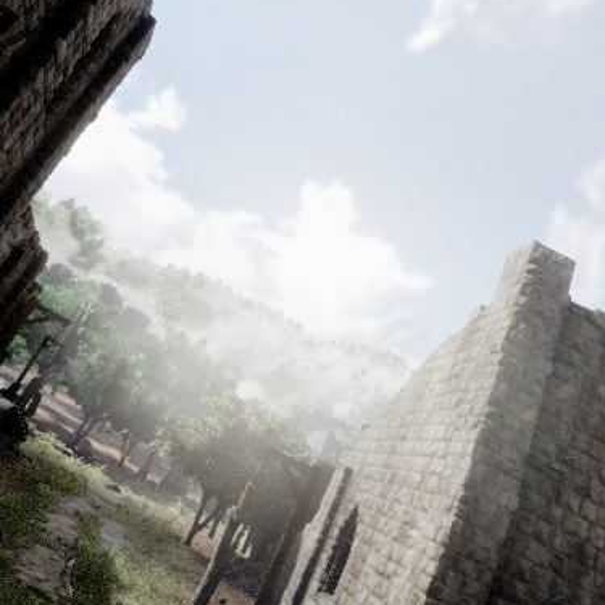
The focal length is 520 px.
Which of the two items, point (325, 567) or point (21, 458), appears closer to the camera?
point (325, 567)

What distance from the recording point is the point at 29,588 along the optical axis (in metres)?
11.5

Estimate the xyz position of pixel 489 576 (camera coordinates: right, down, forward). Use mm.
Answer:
(4030, 5856, 11337)

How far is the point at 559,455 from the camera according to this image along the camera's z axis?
12714 millimetres

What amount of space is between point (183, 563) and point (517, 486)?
1442 centimetres

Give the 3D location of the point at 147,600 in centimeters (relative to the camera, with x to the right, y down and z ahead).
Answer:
(-418, 807, 1454)

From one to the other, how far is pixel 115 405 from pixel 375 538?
32.0 m

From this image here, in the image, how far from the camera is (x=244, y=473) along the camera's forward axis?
26.0 meters

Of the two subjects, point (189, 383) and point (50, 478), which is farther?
point (189, 383)

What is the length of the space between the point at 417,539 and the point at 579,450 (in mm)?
4589

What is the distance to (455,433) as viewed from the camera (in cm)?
1320

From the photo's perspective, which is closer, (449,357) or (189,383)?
(449,357)

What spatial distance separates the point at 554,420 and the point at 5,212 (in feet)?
47.3

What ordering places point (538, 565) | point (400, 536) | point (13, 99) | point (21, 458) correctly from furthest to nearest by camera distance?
point (21, 458)
point (400, 536)
point (538, 565)
point (13, 99)

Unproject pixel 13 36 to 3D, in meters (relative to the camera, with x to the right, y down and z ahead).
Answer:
(-1.61, -1.49, 2.84)

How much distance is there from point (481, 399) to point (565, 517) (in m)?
3.28

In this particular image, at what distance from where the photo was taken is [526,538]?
39.6 feet

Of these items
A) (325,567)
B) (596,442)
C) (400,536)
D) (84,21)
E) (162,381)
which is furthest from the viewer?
(162,381)

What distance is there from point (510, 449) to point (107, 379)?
38.9 m

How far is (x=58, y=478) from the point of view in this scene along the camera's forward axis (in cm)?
2501

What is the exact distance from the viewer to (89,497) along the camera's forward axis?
2599 cm

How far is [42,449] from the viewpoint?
1248 inches

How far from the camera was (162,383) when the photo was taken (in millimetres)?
65842
